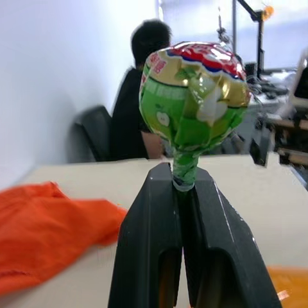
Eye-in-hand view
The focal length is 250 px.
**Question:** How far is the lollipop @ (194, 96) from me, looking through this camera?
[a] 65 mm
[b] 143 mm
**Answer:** [a] 65 mm

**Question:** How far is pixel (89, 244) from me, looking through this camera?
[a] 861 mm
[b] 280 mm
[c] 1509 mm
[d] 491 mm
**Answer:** [d] 491 mm

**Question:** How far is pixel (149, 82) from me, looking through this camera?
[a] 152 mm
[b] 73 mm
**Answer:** [b] 73 mm

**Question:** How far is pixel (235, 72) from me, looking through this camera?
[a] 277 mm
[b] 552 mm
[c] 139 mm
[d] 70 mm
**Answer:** [d] 70 mm

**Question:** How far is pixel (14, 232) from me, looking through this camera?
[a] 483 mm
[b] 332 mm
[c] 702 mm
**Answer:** [a] 483 mm

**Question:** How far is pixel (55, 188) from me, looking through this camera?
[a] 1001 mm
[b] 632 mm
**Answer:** [b] 632 mm

